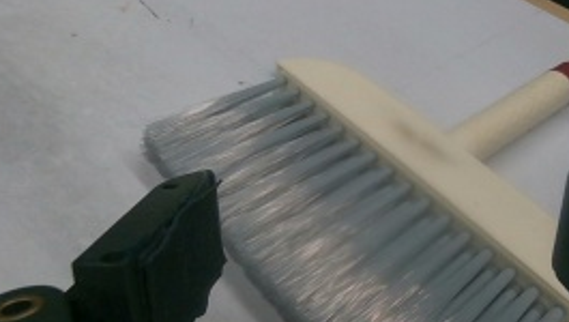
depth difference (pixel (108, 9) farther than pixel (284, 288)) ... 0.126 meters.
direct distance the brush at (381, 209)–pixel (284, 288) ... 0.047 meters.
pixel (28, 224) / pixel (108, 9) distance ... 0.146 meters.
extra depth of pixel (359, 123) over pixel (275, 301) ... 0.044 meters.
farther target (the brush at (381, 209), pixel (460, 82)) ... Pixel (460, 82).
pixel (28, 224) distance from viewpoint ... 0.165 meters.
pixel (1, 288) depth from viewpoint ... 0.148 meters.
